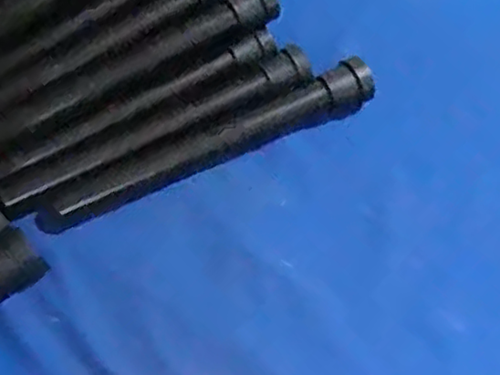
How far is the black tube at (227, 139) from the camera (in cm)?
45.5
